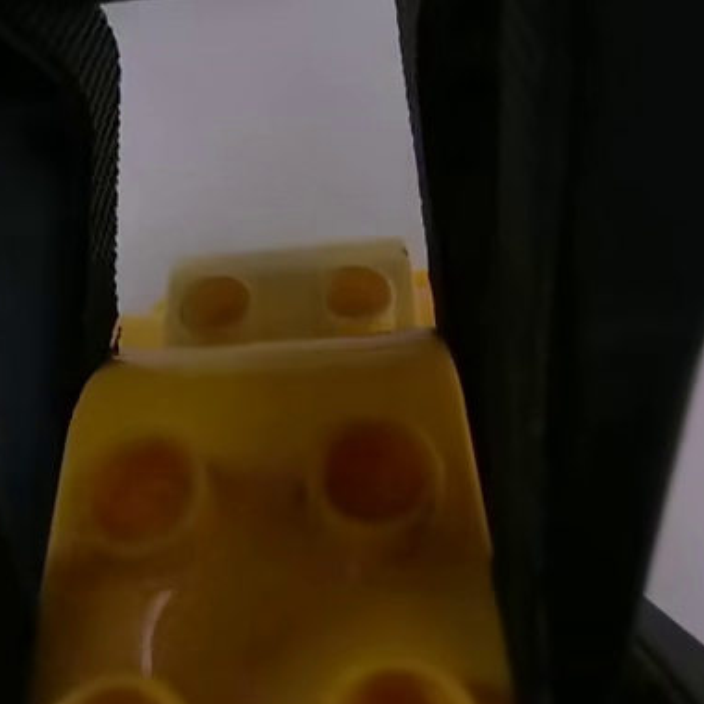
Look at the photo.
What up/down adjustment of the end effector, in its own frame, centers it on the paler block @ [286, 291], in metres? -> up 0.040 metres
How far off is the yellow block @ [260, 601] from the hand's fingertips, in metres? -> 0.043 metres
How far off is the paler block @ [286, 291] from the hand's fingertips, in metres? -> 0.041 metres
